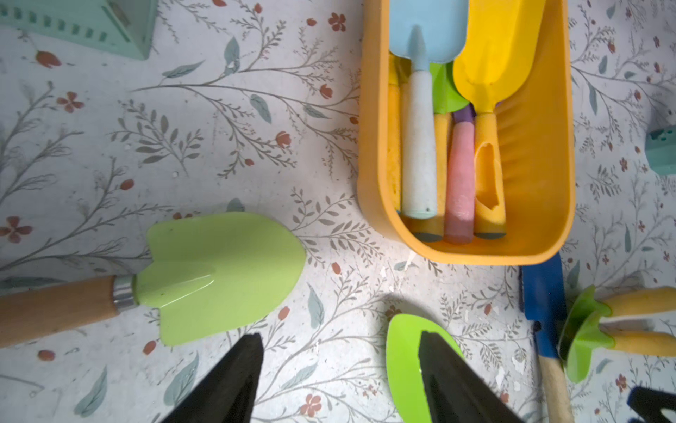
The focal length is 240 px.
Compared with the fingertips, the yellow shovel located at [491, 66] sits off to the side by 14.1 centimetres to the right.
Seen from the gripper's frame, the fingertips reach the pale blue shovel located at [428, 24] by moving 7.4 centimetres to the right, 12.8 centimetres up and 17.1 centimetres forward.
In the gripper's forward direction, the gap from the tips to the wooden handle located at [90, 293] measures 3.2 centimetres.
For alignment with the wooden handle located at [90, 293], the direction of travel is left.
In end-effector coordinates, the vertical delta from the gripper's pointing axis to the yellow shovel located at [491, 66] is 10.1 centimetres up.
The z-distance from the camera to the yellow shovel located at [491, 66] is 21.5 centimetres.
